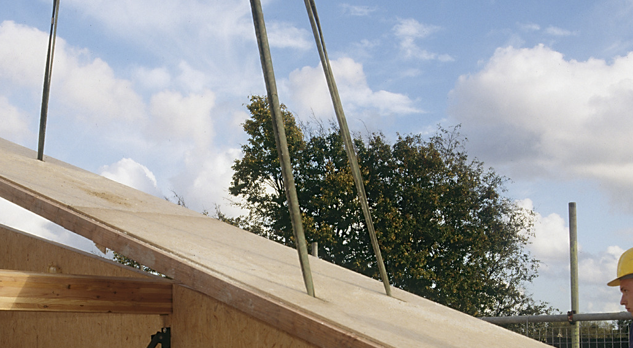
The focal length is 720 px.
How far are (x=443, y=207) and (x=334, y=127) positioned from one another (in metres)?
4.65

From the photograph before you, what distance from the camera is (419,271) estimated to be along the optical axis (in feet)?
65.1

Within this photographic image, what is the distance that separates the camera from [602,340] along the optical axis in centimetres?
603

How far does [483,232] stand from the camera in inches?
837

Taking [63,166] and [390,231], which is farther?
[390,231]

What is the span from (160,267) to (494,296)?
62.5 feet

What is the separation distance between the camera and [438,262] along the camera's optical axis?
67.3ft

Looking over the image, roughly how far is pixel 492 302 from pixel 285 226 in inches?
257

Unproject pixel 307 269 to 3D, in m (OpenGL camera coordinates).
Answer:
(-0.04, -0.46, -3.49)

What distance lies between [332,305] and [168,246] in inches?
40.7

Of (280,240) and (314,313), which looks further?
(280,240)

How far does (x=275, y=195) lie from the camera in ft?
72.9

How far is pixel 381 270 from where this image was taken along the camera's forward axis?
419 cm

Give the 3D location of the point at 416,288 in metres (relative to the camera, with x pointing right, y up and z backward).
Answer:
(2.84, -3.29, -20.57)

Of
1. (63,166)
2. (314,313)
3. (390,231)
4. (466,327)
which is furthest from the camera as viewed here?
(390,231)

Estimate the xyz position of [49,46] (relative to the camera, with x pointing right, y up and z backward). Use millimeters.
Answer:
(-2077, 990, -5545)

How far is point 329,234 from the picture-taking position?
19.8 meters

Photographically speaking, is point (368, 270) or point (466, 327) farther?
point (368, 270)

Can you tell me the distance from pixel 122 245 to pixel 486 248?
18.5 metres

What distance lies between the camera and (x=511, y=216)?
74.4ft

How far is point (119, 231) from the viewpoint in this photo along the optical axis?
3974mm

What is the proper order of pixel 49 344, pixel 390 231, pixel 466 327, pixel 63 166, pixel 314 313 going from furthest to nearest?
pixel 390 231
pixel 63 166
pixel 49 344
pixel 466 327
pixel 314 313

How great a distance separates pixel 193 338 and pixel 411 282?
1688 cm
